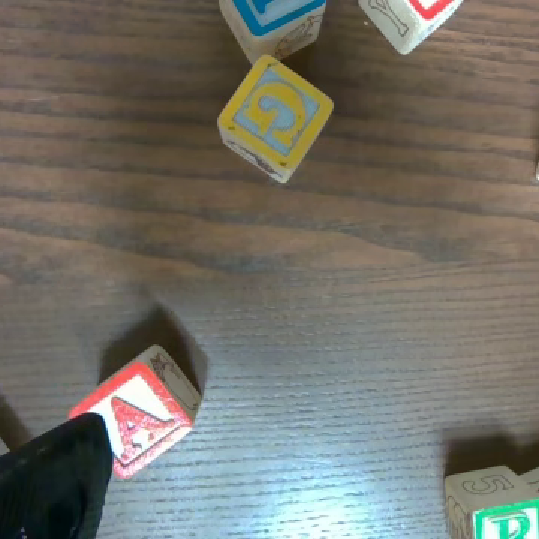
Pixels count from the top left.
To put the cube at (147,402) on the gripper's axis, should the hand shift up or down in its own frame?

down

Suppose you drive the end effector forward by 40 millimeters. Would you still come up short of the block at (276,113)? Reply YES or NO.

YES

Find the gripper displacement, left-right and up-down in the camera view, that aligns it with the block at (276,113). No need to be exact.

22 millimeters to the left, then 47 millimeters up

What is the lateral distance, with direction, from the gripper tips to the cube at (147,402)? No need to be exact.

64 millimeters to the left

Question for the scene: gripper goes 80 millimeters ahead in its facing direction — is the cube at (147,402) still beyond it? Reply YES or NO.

NO

